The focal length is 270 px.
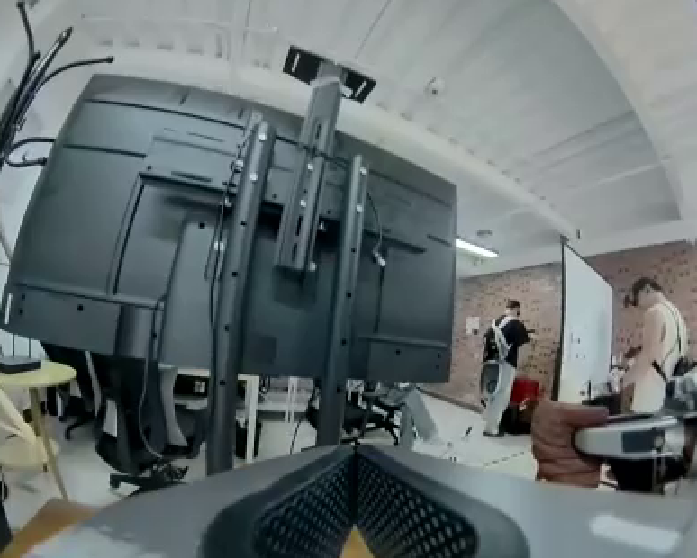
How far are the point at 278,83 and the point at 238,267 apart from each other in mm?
1902

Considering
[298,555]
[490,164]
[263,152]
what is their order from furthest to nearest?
[490,164], [263,152], [298,555]

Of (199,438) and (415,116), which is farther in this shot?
(415,116)

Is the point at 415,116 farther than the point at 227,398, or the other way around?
the point at 415,116

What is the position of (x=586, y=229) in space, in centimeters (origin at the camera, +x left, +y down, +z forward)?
(-298.8, -69.1, 281.8)

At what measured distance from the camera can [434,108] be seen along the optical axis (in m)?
1.895

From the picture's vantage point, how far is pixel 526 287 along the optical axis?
3.333m

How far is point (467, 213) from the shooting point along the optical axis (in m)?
3.146

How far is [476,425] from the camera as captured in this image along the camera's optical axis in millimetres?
2816

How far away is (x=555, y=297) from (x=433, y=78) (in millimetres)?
2881

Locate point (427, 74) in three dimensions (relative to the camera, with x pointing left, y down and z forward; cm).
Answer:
(-53.3, -139.6, 160.9)

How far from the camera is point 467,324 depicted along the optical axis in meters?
3.985

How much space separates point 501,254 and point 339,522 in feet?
14.229

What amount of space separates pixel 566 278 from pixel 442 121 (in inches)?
60.37

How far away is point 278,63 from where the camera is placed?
1.669m

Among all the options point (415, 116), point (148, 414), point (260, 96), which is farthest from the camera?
point (415, 116)

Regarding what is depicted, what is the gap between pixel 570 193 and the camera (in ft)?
7.767

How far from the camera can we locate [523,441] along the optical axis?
2275mm

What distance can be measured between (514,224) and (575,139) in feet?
4.762

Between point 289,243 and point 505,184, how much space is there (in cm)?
262.2

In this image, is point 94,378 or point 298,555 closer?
point 298,555

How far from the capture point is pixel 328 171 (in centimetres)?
60.1

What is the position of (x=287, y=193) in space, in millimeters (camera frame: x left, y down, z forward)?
(126, -179, 550)
